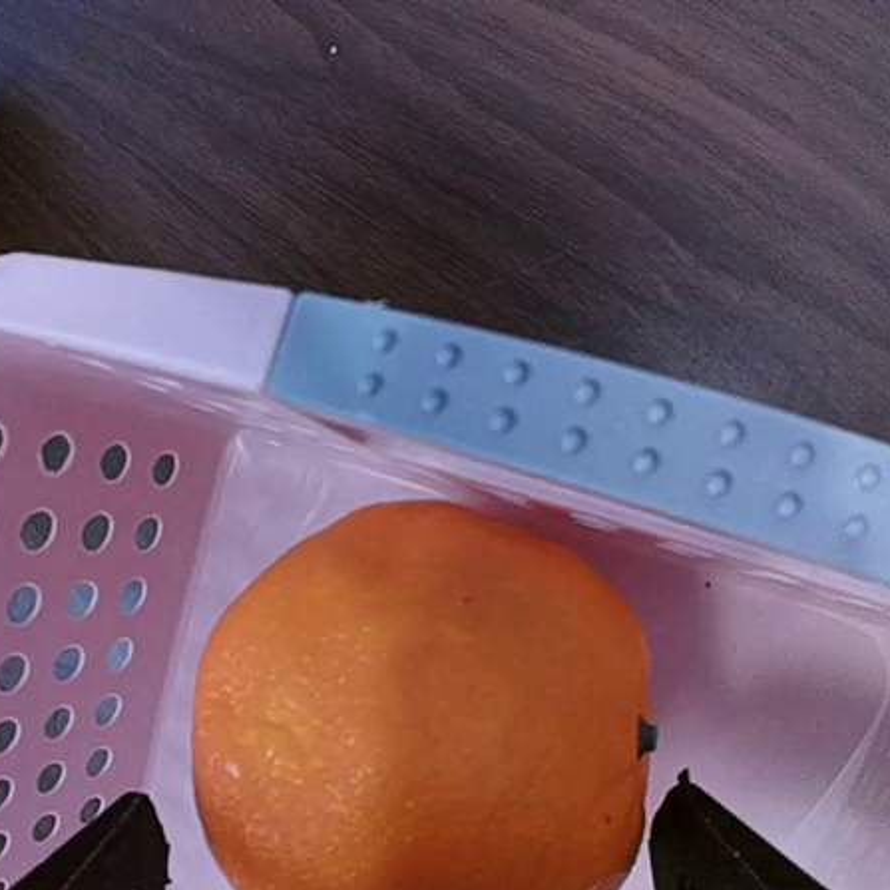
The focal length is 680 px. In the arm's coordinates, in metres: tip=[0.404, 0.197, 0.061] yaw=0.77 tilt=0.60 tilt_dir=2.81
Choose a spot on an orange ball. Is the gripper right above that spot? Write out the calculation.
Orange ball: pixel (423, 729)
Spot straight below the gripper: (407, 835)
Error right in the picture: about 0.010 m
Error up in the picture: about 0.024 m
Picture right, in the arm's axes = (cos(yaw), sin(yaw)) = (cos(0.77), sin(0.77)) = (0.718, 0.696)
Picture up, in the arm's axes = (-sin(yaw), cos(yaw)) = (-0.696, 0.718)
Move = error right * picture right + error up * picture up = 0.010 * (0.718, 0.696) + 0.024 * (-0.696, 0.718) = (-0.010, 0.024) m
Target = tip + move = (0.404, 0.197) + (-0.010, 0.024) = (0.394, 0.221) m
Distance to move = sqrt((-0.010)^2 + 0.024^2) = 0.026 m
Lined up (within 0.02 m)? 0.026 >= 0.02, so no
